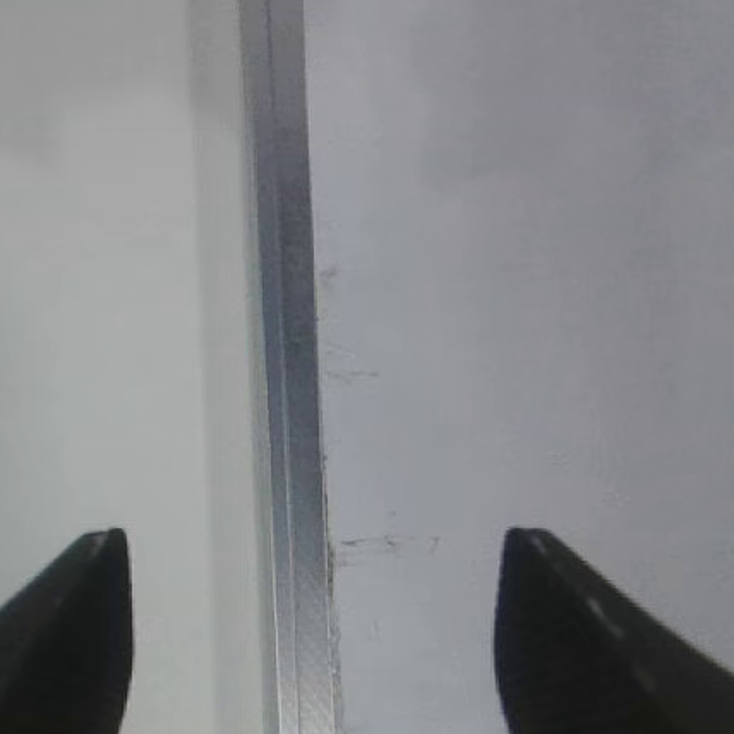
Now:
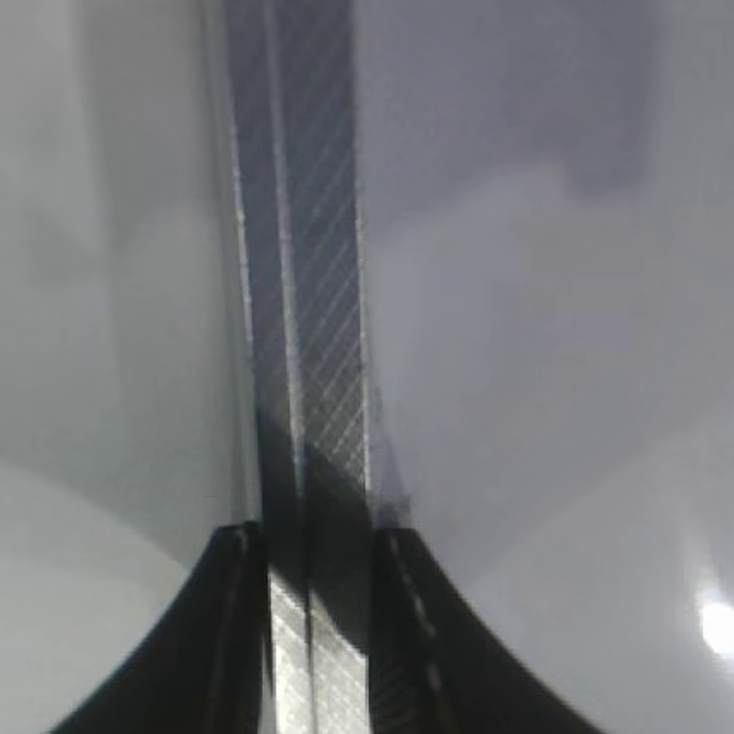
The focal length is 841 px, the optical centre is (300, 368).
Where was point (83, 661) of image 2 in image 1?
[161, 353]
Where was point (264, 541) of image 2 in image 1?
on the gripper
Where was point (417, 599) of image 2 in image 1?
on the gripper
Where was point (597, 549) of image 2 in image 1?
[424, 311]
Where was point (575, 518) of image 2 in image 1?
[411, 291]
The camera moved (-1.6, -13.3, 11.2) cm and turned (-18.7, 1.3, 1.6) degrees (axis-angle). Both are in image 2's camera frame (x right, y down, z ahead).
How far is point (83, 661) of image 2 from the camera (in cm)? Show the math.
Same point in image 1: (161, 353)
Lens distortion: small
Corrected for the turn = (161, 353) rotated by (18.7, -1.3, -1.6) degrees = (128, 70)
Shift in y = 70 − 661 = -591 px
Pixels from centre = 70 − 368 = -298 px
Depth = (focal length × move down − pixels from centre × move ahead) / shift = (841 × (-13.3) − (-298) × 11.2) / (-591) = (-11185.3 − (-3337.6)) / (-591) = -7847.7 / (-591) = 13.3 cm
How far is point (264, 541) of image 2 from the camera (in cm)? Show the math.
Same point in image 1: it moves with the camera, so can't triangulate
Depth by eye ≈ 11.8 cm
